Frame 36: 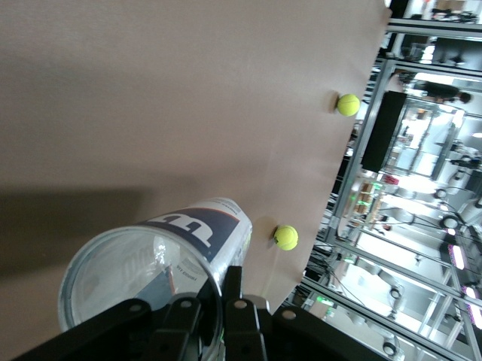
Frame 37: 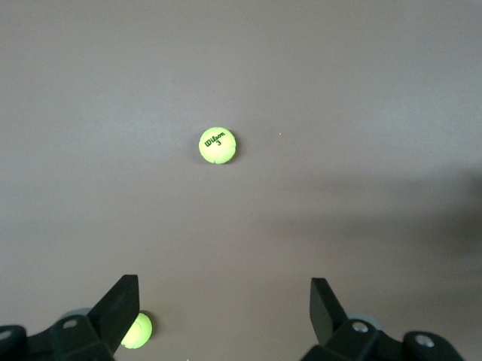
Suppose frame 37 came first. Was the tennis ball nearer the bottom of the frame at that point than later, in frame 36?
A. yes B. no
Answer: B. no
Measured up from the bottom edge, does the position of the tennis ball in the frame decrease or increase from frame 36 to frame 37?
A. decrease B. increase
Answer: B. increase
